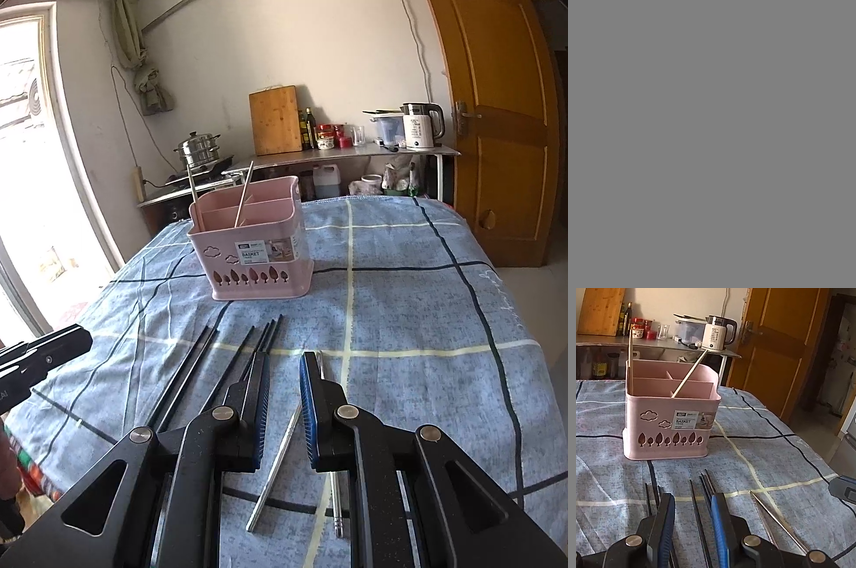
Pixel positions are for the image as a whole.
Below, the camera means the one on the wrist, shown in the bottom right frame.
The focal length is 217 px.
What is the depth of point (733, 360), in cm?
149.8
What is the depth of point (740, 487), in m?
0.332
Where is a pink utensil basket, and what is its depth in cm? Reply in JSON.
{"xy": [668, 426], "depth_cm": 33.5}
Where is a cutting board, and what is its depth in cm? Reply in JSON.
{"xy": [603, 308], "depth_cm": 125.4}
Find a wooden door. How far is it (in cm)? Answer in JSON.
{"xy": [782, 338], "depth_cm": 148.4}
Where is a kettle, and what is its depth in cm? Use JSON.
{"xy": [717, 335], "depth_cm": 125.7}
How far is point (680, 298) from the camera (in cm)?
143.4
